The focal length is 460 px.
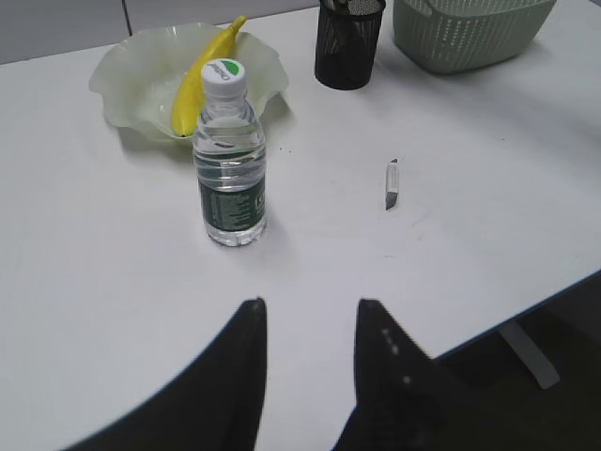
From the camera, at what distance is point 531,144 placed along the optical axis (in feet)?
1.829

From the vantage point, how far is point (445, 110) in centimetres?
59.3

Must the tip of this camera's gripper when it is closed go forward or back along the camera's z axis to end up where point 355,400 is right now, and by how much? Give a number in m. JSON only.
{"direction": "forward", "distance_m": 0.228}

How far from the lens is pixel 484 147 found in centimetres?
55.0

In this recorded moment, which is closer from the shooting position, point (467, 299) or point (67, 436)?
point (67, 436)

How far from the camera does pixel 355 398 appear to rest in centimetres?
34.9

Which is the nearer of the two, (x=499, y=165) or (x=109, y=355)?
(x=109, y=355)

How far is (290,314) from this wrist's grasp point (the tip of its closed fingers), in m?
0.278

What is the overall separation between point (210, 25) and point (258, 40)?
66 millimetres

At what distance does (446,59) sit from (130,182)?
0.429m

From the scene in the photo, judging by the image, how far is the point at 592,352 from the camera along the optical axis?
1.167 metres

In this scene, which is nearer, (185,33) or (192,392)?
(192,392)

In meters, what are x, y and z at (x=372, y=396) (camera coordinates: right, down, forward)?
(0.015, 0.040, 0.097)

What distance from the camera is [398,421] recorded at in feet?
0.243

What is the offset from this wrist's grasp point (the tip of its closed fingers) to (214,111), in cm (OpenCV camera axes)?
(-6.5, -10.1, 21.3)

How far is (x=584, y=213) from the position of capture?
0.489 metres

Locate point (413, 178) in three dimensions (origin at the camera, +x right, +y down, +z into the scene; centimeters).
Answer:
(12.4, -3.1, 50.8)

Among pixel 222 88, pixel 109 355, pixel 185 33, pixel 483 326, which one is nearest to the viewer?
pixel 222 88

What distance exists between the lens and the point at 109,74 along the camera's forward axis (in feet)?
1.722

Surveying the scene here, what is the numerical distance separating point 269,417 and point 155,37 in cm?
45.5

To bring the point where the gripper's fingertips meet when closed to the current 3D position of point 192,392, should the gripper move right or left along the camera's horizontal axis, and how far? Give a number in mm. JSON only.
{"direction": "left", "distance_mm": 20}

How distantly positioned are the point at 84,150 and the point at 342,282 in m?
0.315

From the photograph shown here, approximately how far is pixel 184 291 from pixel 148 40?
1.087 feet

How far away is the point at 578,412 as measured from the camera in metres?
1.068

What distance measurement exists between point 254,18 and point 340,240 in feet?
1.450

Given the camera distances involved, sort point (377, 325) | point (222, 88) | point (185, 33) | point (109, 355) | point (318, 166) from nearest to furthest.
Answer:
point (377, 325) < point (222, 88) < point (109, 355) < point (318, 166) < point (185, 33)

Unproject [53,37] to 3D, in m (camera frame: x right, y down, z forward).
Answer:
(-0.321, -0.222, 0.607)
